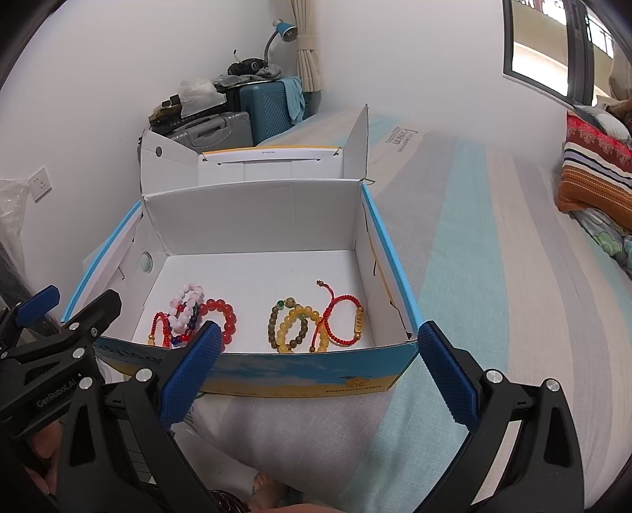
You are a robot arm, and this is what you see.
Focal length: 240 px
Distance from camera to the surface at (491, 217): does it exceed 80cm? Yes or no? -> no
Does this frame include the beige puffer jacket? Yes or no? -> no
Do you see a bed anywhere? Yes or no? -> yes
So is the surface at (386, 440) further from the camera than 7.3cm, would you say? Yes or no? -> yes
